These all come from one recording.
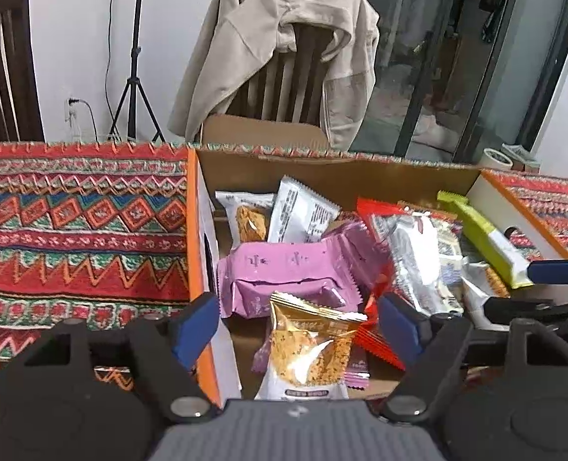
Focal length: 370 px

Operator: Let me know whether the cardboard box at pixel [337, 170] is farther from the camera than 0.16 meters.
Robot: yes
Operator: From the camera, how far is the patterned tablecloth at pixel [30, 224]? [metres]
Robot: 0.276 meters
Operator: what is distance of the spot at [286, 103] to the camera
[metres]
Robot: 1.079 meters
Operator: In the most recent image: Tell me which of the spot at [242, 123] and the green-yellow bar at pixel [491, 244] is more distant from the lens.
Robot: the spot at [242, 123]
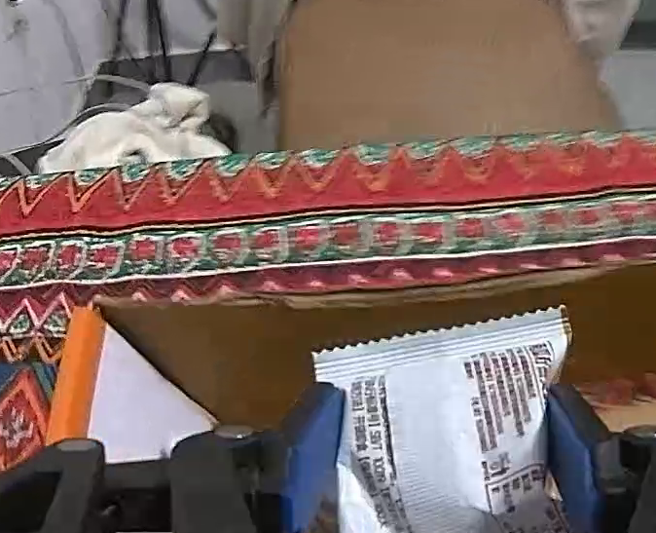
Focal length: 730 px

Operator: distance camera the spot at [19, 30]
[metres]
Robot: 1.147 meters
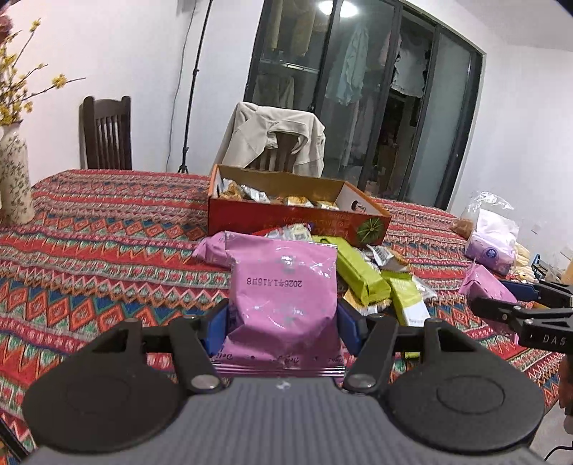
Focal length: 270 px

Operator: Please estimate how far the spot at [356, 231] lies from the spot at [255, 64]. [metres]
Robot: 1.767 meters
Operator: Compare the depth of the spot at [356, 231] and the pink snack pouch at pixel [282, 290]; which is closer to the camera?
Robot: the pink snack pouch at pixel [282, 290]
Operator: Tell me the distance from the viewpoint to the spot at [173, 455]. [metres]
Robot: 0.034 meters
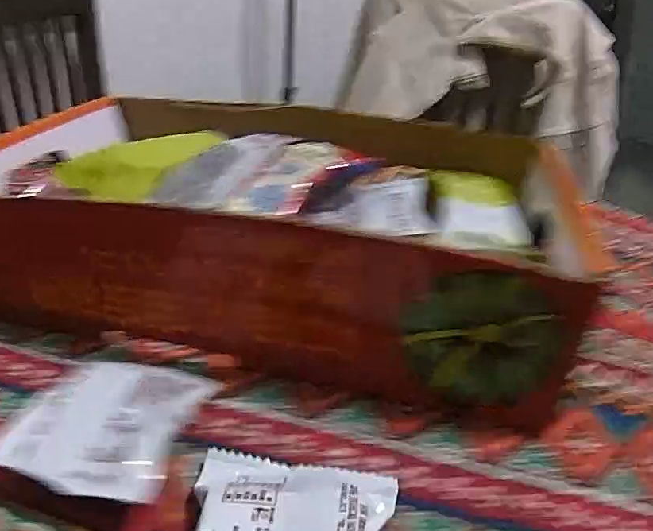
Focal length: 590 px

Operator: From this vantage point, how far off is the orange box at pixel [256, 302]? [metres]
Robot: 0.212 meters
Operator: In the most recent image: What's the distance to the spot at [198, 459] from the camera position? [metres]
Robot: 0.183 meters
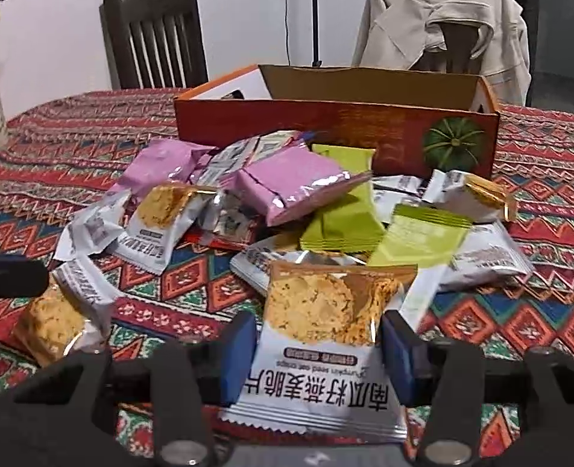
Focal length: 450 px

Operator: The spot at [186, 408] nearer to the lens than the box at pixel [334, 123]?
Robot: yes
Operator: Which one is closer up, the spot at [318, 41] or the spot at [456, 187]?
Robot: the spot at [456, 187]
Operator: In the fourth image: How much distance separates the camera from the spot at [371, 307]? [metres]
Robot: 0.201 meters
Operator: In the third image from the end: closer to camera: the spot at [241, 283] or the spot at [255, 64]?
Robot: the spot at [241, 283]
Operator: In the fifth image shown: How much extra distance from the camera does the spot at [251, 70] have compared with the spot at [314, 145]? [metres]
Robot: 0.208 meters
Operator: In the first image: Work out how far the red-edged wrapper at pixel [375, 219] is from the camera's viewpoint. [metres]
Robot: 0.283 meters
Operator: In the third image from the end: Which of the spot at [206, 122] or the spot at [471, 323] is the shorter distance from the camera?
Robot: the spot at [471, 323]
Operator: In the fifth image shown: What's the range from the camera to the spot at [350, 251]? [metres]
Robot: 0.272 meters
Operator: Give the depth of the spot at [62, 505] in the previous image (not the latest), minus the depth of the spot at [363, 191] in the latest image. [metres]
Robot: -0.140 meters
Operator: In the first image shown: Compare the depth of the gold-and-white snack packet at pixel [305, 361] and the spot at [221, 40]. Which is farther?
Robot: the spot at [221, 40]
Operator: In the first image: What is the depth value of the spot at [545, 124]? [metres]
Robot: 2.107 meters
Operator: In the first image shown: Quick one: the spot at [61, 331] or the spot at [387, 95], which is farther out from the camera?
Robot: the spot at [387, 95]
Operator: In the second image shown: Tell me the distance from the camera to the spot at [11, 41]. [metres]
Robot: 1.124 meters
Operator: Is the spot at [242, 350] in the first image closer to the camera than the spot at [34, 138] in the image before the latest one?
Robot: yes
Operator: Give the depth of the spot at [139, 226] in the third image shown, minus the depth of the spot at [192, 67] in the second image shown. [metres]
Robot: -1.199 meters
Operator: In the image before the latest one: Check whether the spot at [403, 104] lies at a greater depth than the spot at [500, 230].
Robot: yes
